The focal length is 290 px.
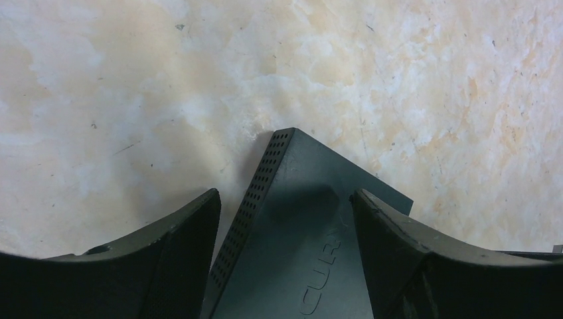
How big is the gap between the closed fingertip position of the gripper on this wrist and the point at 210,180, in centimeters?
4.1

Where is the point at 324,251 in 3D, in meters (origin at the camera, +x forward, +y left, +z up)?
(0.151, -0.020, -0.049)

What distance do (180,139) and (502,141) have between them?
0.299 metres

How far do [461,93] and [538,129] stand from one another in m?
0.141

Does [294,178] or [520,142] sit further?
[520,142]

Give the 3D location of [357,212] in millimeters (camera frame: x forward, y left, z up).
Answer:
(138, -34, -25)

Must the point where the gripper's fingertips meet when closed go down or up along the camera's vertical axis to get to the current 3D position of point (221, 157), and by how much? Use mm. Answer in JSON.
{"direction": "up", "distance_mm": 20}

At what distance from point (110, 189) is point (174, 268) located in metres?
0.067

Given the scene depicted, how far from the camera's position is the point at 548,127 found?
322mm

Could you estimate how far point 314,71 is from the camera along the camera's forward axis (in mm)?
182

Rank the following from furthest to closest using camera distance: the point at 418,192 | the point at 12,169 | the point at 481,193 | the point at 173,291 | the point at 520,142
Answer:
the point at 520,142 > the point at 481,193 > the point at 418,192 > the point at 12,169 > the point at 173,291

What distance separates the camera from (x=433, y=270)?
6.9 centimetres

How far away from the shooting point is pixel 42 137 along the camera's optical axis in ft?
0.396

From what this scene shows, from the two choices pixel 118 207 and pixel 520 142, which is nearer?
pixel 118 207

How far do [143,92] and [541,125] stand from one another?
39.6 cm

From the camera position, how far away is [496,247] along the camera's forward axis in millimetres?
278

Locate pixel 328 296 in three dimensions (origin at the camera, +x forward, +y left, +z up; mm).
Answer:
(153, -23, -73)

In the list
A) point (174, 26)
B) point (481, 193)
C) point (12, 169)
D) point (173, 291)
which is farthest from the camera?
point (481, 193)

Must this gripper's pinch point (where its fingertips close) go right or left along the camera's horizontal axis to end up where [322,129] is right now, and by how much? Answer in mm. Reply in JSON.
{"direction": "right", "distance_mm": 23}

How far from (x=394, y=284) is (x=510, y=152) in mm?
277

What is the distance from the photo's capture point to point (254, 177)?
6.32 inches

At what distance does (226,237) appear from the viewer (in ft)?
0.499

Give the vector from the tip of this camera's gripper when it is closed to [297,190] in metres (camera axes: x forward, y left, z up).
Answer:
(-0.004, -0.006, 0.004)

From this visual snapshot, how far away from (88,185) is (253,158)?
0.080 metres

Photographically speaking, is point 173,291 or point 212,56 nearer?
point 173,291

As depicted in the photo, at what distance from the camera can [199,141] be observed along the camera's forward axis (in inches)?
5.91

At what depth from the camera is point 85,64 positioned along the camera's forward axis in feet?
0.417
